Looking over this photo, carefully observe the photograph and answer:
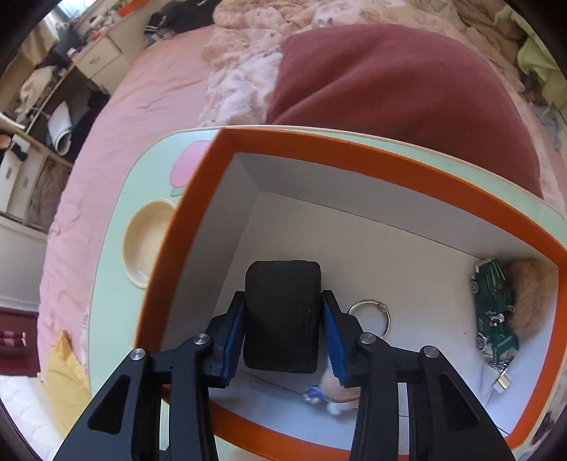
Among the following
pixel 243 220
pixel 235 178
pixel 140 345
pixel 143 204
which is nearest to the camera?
pixel 140 345

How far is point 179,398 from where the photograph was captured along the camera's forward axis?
48 millimetres

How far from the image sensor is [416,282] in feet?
0.391

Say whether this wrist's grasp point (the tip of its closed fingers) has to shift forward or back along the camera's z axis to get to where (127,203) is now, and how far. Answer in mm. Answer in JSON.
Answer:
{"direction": "forward", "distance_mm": 55}

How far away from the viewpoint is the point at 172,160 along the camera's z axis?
0.184 m

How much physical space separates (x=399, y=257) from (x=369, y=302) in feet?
0.113

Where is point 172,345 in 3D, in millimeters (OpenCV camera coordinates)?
(-63, 58, 102)

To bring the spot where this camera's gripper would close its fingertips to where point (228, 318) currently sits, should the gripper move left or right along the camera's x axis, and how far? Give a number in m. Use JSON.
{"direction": "left", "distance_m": 0.026}

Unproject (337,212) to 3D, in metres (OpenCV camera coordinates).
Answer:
(0.035, -0.018, 0.136)

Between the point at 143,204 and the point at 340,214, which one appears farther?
the point at 143,204

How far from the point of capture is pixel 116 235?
0.177 metres

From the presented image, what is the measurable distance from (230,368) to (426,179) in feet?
0.369

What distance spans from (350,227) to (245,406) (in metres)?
0.140

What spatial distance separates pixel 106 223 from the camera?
393 millimetres

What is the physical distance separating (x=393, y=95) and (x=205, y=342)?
0.694 feet

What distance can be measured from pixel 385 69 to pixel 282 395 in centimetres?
26.9

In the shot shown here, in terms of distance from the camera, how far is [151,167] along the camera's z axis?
7.43 inches

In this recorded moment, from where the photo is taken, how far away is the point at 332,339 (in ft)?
0.286

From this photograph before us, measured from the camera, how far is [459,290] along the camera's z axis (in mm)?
111

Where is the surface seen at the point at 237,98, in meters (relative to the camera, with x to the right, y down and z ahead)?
(-0.064, -0.200, 0.254)

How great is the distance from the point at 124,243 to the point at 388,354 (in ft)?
0.730

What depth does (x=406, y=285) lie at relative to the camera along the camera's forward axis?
0.120 meters

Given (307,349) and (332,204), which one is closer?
(307,349)

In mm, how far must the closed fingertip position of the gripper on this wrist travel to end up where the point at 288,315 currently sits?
27

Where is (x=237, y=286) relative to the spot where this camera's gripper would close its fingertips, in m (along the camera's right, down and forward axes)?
(-0.031, -0.007, 0.010)

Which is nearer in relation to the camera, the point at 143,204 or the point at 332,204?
the point at 332,204

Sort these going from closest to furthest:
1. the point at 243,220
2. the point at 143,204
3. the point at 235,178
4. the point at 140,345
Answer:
the point at 140,345, the point at 235,178, the point at 243,220, the point at 143,204
